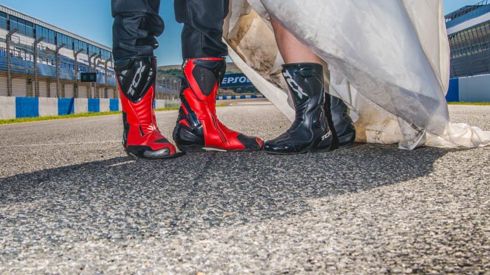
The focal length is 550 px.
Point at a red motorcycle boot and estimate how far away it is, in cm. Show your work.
Location: (141, 110)
Edge pixels: (131, 58), (149, 159)
Apparent size = √((149 − 131)² + (159 − 58)²) = 103 px
Physical size ≈ 33.9 cm
Distance = focal length × physical size ÷ apparent size = 550 × 33.9 ÷ 103 = 181.0 cm
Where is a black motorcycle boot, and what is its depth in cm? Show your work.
Location: (305, 112)
Edge pixels: (301, 152), (309, 62)
Apparent size = √((309 − 301)² + (152 − 62)²) = 90 px
Physical size ≈ 29.0 cm
Distance = focal length × physical size ÷ apparent size = 550 × 29.0 ÷ 90 = 177.2 cm
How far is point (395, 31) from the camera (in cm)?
161.7
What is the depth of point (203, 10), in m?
1.842
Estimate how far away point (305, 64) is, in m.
1.797
